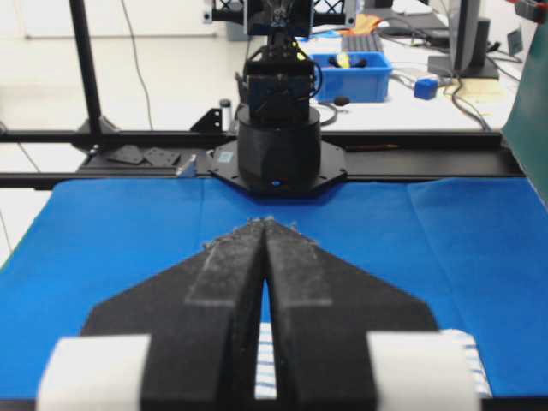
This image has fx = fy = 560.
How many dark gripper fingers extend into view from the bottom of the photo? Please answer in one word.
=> Two
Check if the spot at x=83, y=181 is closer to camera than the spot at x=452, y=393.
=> no
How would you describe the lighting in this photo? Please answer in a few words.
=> Bright indoor lighting
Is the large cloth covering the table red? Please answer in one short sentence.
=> No, the large cloth covering the table is blue.
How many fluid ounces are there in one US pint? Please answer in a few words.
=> 16 US fluid ounces
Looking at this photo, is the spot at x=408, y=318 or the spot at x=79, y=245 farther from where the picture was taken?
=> the spot at x=79, y=245
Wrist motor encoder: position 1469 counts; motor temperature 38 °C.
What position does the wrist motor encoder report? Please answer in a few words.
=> 1469 counts
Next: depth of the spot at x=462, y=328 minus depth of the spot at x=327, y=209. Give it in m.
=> -0.693 meters
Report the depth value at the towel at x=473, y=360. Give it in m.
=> 0.077 meters
